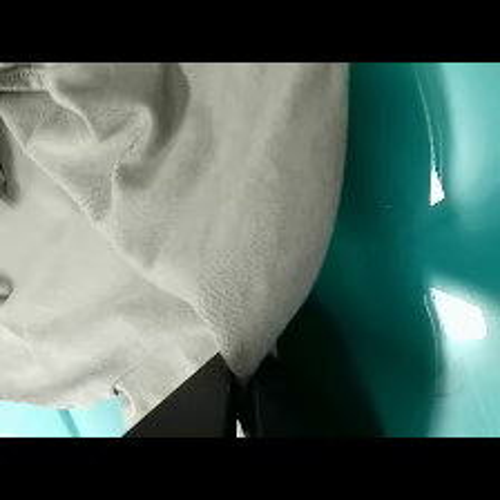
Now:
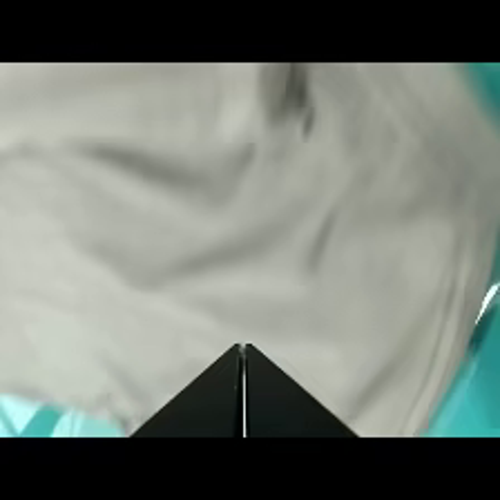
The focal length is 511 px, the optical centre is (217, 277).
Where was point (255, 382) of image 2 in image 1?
on the gripper
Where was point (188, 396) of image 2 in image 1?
on the gripper
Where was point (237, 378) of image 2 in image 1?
on the gripper
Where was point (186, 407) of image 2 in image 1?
on the gripper
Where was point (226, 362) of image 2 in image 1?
on the gripper
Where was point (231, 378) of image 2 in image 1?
on the gripper
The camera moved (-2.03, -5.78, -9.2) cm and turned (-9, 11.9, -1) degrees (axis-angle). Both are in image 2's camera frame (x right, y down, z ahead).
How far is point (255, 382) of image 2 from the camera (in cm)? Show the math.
Same point in image 1: it moves with the camera, so can't triangulate
Depth ~ 13.4 cm
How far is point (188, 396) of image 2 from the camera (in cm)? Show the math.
Same point in image 1: it moves with the camera, so can't triangulate
Depth ~ 12.5 cm
